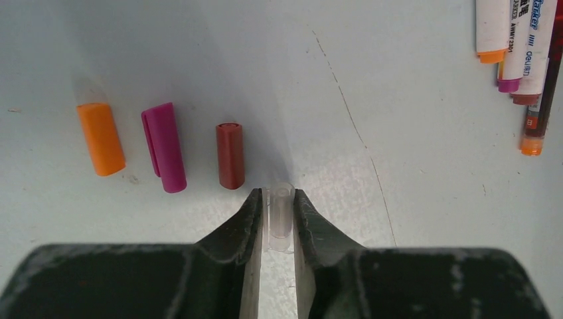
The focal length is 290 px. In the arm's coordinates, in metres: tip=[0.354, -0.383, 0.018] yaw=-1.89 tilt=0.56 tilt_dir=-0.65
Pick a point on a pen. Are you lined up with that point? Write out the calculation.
Pen: at (538, 112)
Going straight down, the gripper lands at: (278, 194)
Gap right in the picture ~ 0.154 m
Gap up in the picture ~ 0.036 m
Picture right, in the arm's axes = (cos(yaw), sin(yaw)) = (cos(-1.89), sin(-1.89)) = (-0.314, -0.949)
Picture up, in the arm's axes = (-sin(yaw), cos(yaw)) = (0.949, -0.314)
Move = gap right * picture right + gap up * picture up = 0.154 * (-0.314, -0.949) + 0.036 * (0.949, -0.314) = (-0.014, -0.157) m
Target = tip + move = (0.354, -0.383) + (-0.014, -0.157) = (0.340, -0.540) m
Distance to move = sqrt((-0.014)**2 + (-0.157)**2) = 0.158 m
Lined up (within 0.02 m)? 0.158 >= 0.02, so no
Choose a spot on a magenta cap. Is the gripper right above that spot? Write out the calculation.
Magenta cap: at (159, 119)
Going straight down, the gripper lands at: (278, 194)
Gap right in the picture ~ -0.053 m
Gap up in the picture ~ 0.043 m
Picture right, in the arm's axes = (cos(yaw), sin(yaw)) = (cos(-1.89), sin(-1.89)) = (-0.314, -0.949)
Picture up, in the arm's axes = (-sin(yaw), cos(yaw)) = (0.949, -0.314)
Move = gap right * picture right + gap up * picture up = -0.053 * (-0.314, -0.949) + 0.043 * (0.949, -0.314) = (0.057, 0.037) m
Target = tip + move = (0.354, -0.383) + (0.057, 0.037) = (0.411, -0.346) m
Distance to move = sqrt(0.057**2 + 0.037**2) = 0.068 m
Lined up (within 0.02 m)? 0.068 >= 0.02, so no
